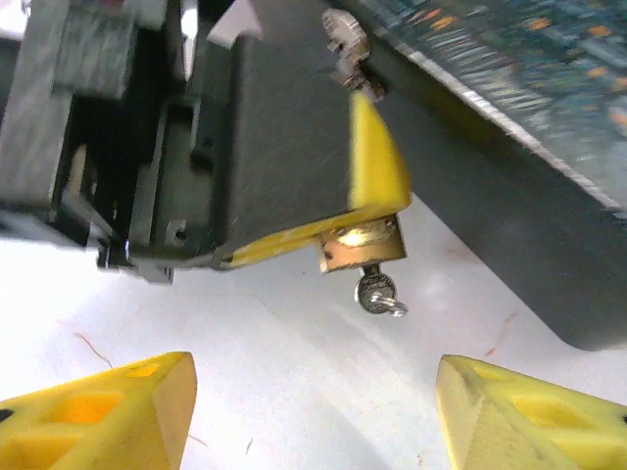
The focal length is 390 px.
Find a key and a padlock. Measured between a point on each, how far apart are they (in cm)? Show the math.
Key: at (379, 292), depth ~ 12.8 cm
Padlock: at (361, 243), depth ~ 12.4 cm
Difference across the image ~ 1.8 cm
Depth difference = 12.8 - 12.4 = 0.4 cm
Straight-line distance = sqrt(difference across the image**2 + depth difference**2) = sqrt(1.8**2 + 0.4**2) = 1.8 cm
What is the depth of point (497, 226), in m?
0.126
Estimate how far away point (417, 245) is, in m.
0.170
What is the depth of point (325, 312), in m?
0.169
